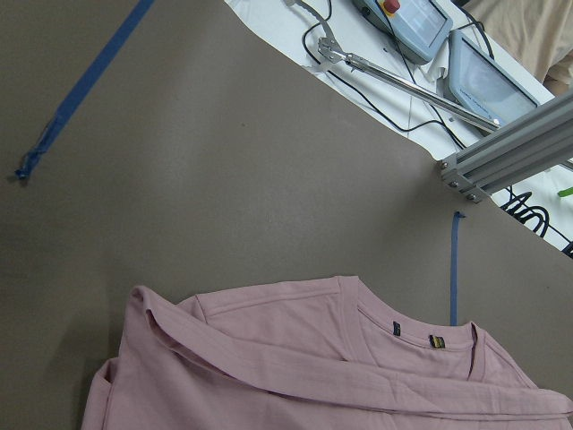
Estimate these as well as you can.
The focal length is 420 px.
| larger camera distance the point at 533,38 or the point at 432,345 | point at 533,38 |
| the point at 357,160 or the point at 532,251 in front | point at 357,160 |
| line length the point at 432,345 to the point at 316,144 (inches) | 8.8 |
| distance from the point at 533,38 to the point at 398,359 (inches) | 47.9 |
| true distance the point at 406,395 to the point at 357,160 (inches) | 9.1 |
